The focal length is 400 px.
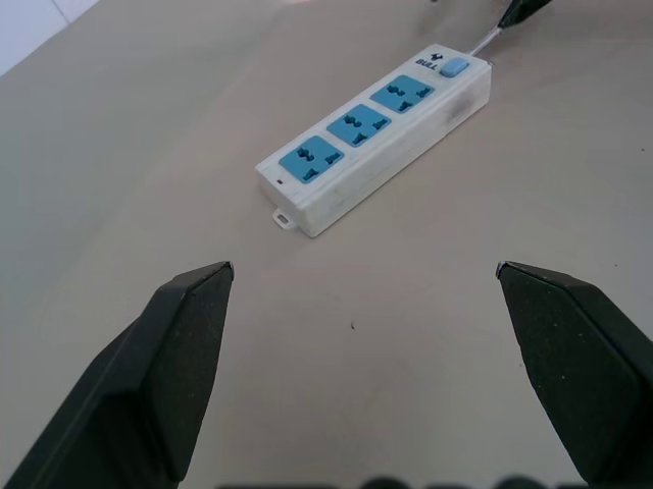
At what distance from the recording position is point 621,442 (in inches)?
2.41

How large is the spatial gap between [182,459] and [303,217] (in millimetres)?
185

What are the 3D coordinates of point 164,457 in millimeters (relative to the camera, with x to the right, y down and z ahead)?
(-26, 35, 65)

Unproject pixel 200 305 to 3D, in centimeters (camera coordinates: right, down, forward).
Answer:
(-2.5, 1.2, 7.9)

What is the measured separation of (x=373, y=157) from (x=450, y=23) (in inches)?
7.83

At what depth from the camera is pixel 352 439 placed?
0.579 feet

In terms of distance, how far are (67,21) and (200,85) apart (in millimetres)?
329

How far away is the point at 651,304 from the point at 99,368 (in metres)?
0.226

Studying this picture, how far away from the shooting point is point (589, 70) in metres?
0.291

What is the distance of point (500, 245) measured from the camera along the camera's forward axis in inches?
8.88

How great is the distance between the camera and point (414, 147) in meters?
0.271

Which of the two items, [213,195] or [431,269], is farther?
[213,195]

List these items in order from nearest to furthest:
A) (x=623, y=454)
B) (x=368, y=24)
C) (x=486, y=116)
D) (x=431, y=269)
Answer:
(x=623, y=454) → (x=431, y=269) → (x=486, y=116) → (x=368, y=24)

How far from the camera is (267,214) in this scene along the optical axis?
275 millimetres

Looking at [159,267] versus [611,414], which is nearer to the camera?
[611,414]

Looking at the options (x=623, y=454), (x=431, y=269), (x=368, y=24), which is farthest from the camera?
(x=368, y=24)

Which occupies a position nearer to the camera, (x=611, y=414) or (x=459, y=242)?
(x=611, y=414)

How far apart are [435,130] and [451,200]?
56 millimetres

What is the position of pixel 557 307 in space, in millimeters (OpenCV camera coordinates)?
(44, 12, 77)

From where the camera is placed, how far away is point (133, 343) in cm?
6.3

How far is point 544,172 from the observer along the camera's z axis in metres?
0.249

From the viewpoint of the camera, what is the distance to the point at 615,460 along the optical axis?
0.063m

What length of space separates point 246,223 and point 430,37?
0.240 meters
